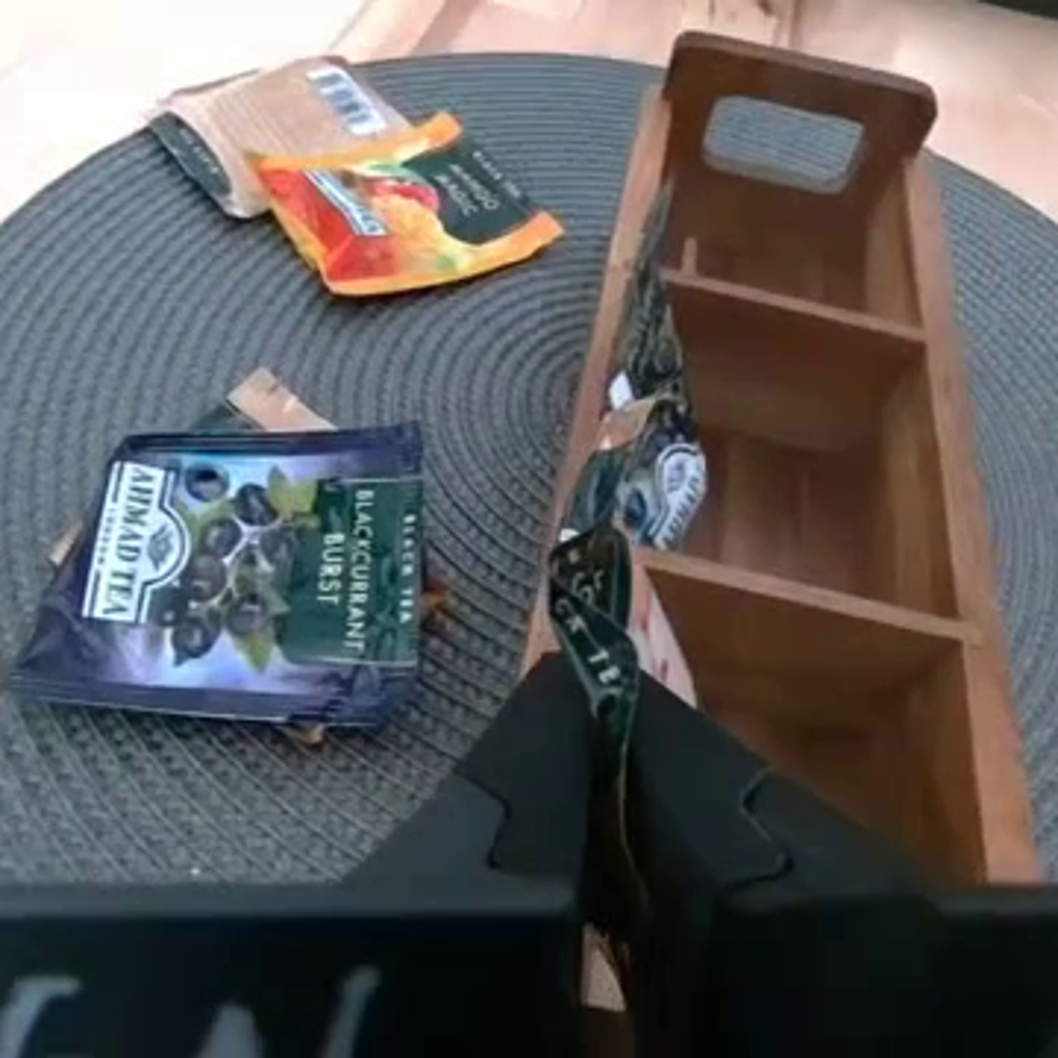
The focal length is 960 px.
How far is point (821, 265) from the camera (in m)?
0.267
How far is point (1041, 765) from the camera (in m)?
0.201
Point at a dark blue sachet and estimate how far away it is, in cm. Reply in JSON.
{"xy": [236, 568], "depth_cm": 18.9}
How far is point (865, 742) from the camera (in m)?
0.177
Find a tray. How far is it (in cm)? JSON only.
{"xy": [871, 501], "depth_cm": 21.6}
